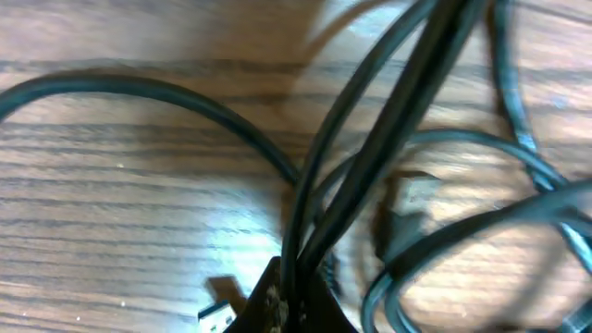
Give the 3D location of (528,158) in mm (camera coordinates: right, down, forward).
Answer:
(74, -3, 95)

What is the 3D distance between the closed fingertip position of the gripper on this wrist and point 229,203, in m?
0.031

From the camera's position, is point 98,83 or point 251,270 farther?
point 251,270

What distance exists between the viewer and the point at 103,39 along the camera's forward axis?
78mm

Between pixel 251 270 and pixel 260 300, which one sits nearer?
pixel 260 300

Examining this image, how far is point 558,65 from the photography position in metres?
0.085

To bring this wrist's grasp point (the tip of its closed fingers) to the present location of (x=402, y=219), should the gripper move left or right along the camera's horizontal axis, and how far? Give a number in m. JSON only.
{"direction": "right", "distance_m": 0.037}

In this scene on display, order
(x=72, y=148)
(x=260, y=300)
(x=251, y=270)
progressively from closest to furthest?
1. (x=260, y=300)
2. (x=72, y=148)
3. (x=251, y=270)

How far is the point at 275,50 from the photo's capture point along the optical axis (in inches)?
3.18

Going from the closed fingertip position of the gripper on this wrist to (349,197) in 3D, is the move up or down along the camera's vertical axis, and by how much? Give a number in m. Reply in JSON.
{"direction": "up", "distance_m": 0.024}

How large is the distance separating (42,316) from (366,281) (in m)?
0.126

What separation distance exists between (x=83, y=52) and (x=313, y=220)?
0.267 feet

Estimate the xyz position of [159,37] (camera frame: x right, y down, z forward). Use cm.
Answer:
(-3.6, -3.4, 7.9)

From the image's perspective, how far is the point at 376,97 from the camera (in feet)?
0.284

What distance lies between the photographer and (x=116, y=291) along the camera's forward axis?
11.2cm

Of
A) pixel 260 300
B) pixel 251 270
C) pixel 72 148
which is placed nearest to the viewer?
pixel 260 300

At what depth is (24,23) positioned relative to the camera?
7.6 centimetres

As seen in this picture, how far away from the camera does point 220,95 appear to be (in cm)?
8.5

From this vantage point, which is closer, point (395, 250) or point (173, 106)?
point (173, 106)

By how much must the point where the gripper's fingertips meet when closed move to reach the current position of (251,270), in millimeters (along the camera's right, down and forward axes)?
(-16, 4, 14)

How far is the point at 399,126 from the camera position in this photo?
86 mm

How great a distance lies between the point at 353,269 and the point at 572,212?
0.078 m

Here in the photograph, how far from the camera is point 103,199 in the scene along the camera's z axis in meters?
0.097

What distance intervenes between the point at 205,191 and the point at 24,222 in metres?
0.062

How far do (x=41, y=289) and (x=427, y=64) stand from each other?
152 millimetres

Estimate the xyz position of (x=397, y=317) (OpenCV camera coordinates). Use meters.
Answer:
(0.040, 0.060, 0.120)

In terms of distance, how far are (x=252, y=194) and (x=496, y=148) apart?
0.079 metres
